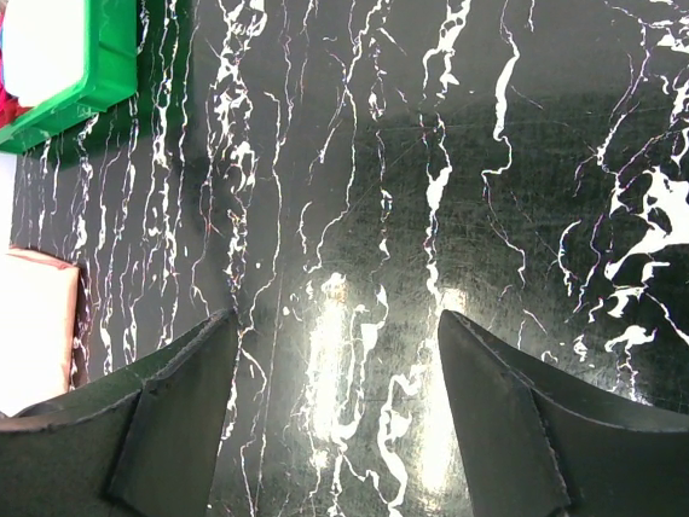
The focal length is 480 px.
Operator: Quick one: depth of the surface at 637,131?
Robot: 23.7 cm
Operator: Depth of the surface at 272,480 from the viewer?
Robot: 37.9 cm
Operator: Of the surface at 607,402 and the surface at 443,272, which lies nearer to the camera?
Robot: the surface at 607,402
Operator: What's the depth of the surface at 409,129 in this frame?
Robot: 31.6 cm
